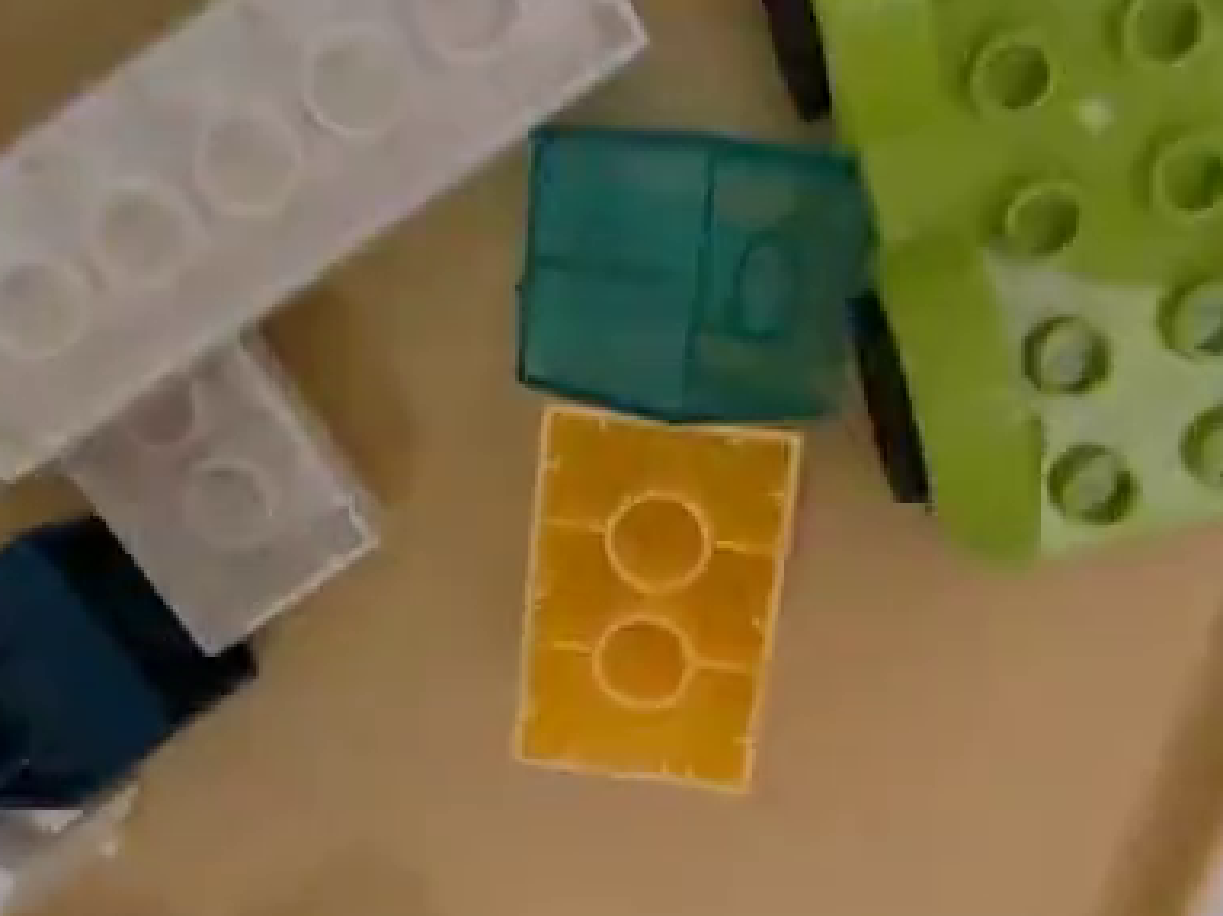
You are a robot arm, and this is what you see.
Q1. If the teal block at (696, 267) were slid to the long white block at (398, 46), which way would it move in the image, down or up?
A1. Up.

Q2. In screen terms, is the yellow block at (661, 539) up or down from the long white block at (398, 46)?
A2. Down.

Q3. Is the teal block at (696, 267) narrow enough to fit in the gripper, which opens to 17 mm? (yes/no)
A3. No.

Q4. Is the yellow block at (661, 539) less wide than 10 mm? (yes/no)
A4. No.

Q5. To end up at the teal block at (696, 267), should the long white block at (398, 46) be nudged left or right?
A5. Right.

